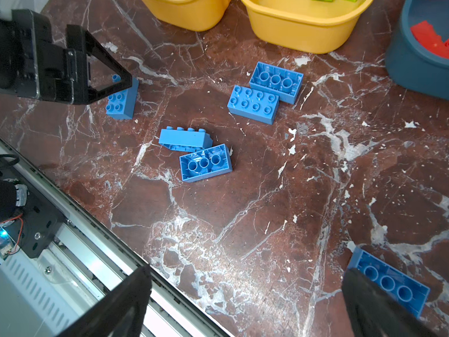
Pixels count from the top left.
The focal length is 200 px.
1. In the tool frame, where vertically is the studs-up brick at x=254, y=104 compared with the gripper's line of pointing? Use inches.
Up 1.5in.
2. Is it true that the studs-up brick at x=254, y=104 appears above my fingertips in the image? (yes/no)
Yes.
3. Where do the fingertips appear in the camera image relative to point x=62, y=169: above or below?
Below.
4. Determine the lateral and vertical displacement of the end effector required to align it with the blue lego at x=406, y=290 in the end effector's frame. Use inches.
Right 6.4in and down 4.0in.
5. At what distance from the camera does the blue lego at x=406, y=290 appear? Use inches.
7.6in.
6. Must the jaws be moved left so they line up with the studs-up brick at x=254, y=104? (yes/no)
No.
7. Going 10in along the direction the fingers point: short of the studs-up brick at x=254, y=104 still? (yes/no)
No.
